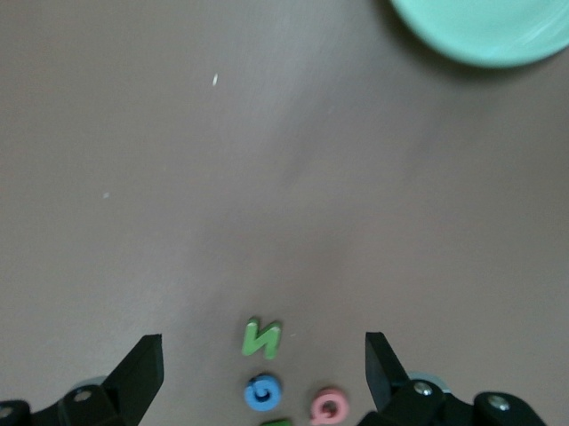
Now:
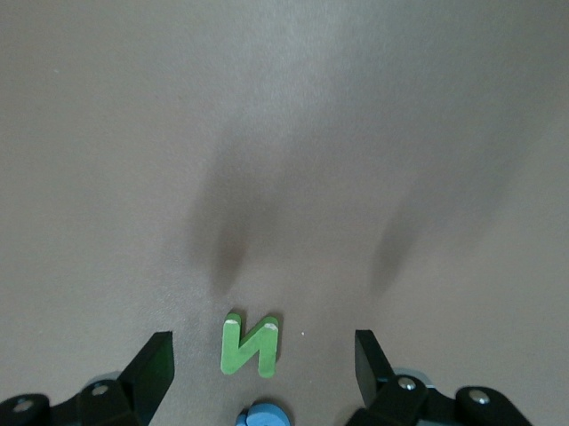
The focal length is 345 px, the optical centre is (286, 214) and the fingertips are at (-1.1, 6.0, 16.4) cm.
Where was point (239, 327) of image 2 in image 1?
[256, 327]
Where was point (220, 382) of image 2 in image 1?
[239, 360]
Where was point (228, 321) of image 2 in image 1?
[250, 324]
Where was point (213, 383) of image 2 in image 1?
[235, 360]
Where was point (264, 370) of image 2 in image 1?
[268, 354]
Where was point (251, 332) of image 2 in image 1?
[263, 331]
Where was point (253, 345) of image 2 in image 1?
[264, 339]
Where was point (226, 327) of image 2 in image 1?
[248, 327]
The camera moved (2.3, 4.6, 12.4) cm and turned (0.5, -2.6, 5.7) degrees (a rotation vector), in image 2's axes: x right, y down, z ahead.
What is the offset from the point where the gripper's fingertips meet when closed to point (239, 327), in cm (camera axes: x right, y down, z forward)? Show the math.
In image 1: (256, 327)
Lens distortion: small
Without the rotation = (256, 327) rotated by (-0.5, 2.6, -5.7) degrees = (283, 332)
Disparity in x = 283 - 239 = 44 px
Pixels from centre = 283 - 286 = -3 px
Depth = (focal length × move right - pixels from centre × move ahead) / disparity = (345 × 2.3 - (-3) × 12.4) / 44 = (793.5 - (-37.2)) / 44 = 830.7 / 44 = 18.9 cm
Right of the camera = (x - centre x) × depth / focal length = (239 - 286) × 18.9 / 345 = -2.6 cm
Down from the camera = (y - centre y) × depth / focal length = (327 - 214) × 18.9 / 345 = 6.2 cm
From the fingertips = (right, down, depth) - fingertips = (-2.6, 6.2, 18.9) - (-1.1, 6.0, 16.4) = (-1.5, 0.2, 2.5) cm
Between the fingers? no
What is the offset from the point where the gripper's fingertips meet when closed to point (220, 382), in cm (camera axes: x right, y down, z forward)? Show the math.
In image 1: (239, 360)
Lens distortion: small
Without the rotation = (239, 360) rotated by (-0.5, 2.6, -5.7) degrees = (270, 366)
Disparity in x = 270 - 220 = 50 px
Pixels from centre = 270 - 286 = -16 px
Depth = (focal length × move right - pixels from centre × move ahead) / disparity = (345 × 2.3 - (-16) × 12.4) / 50 = (793.5 - (-198.4)) / 50 = 991.9 / 50 = 19.8 cm
Right of the camera ≈ -3.8 cm
Down from the camera ≈ 9.8 cm
From the fingertips = (right, down, depth) - fingertips = (-3.8, 9.8, 19.8) - (-1.1, 6.0, 16.4) = (-2.7, 3.8, 3.4) cm
Between the fingers? no
